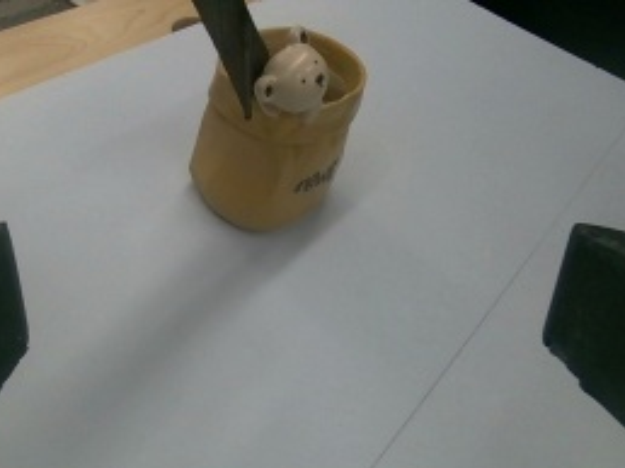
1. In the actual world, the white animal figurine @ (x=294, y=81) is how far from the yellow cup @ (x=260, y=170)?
~5.3 cm
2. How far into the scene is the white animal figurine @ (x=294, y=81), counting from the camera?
Roughly 21.3 cm from the viewpoint.
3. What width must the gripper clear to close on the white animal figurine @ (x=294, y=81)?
My estimate is 2.5 cm.
